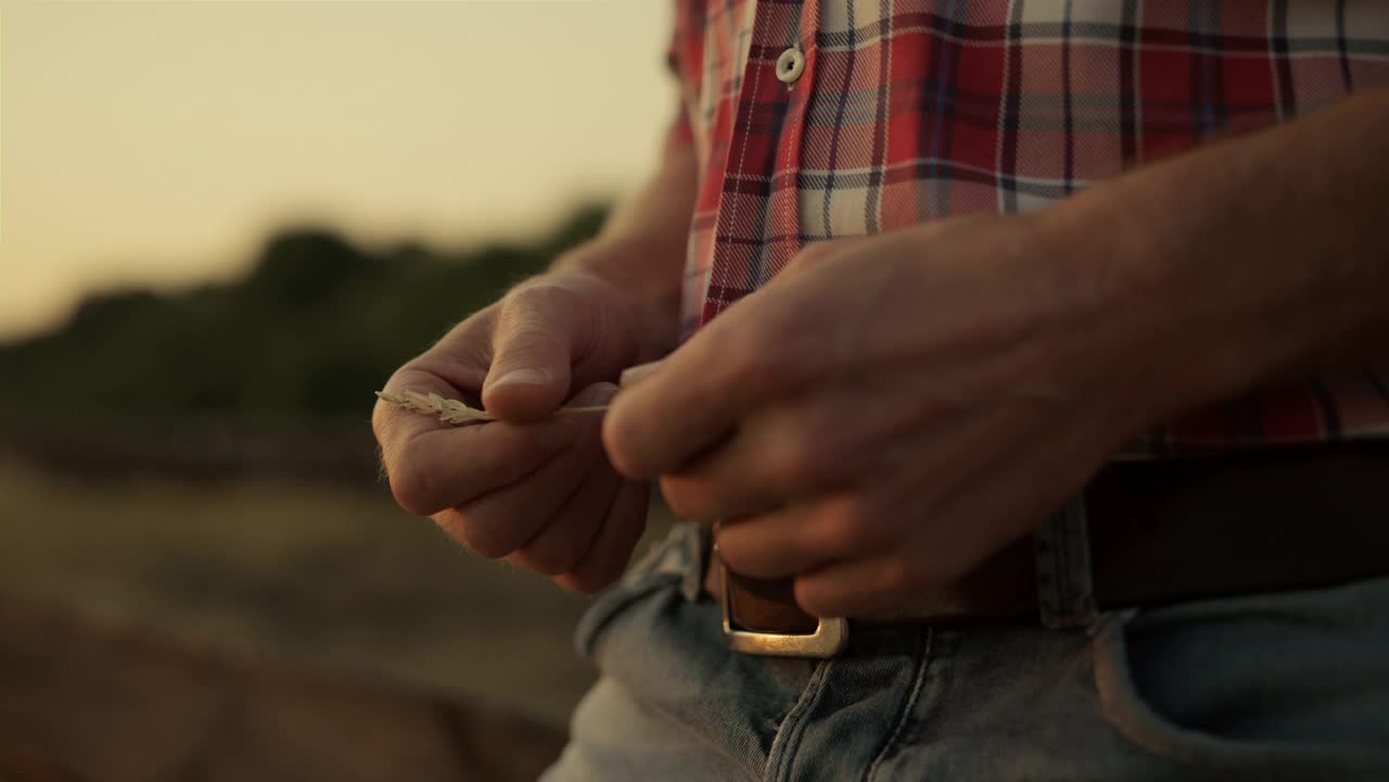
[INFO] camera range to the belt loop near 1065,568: 447 mm
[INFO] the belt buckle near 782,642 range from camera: 497 mm
